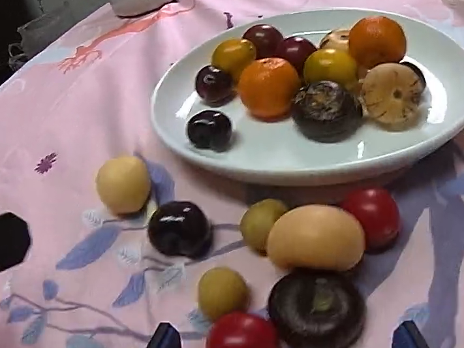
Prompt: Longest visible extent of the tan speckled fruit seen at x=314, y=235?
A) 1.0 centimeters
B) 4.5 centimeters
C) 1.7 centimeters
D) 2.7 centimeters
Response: B) 4.5 centimeters

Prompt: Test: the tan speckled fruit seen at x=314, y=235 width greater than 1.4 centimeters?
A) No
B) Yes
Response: B) Yes

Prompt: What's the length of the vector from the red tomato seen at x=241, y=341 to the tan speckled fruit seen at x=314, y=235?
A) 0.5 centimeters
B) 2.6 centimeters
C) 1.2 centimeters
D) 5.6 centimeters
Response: D) 5.6 centimeters

